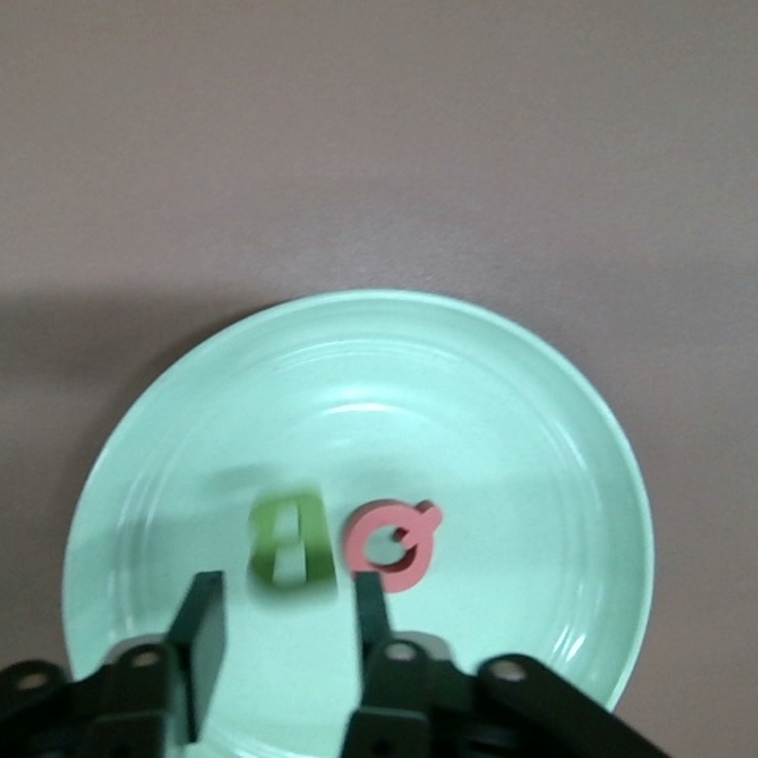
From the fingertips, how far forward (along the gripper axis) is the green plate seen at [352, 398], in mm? 53 millimetres
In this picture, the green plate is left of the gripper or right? right
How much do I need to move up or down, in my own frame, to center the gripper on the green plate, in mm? up: 48 millimetres
